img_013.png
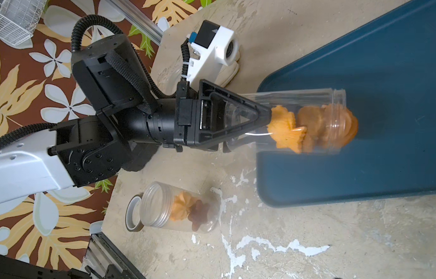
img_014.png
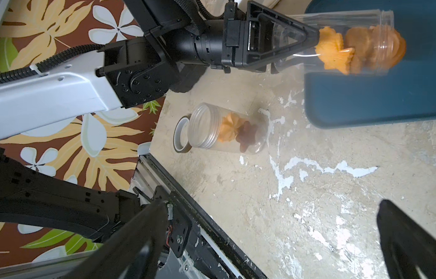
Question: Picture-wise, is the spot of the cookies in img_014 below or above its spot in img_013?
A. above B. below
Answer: A

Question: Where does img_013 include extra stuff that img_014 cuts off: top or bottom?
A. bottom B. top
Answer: B

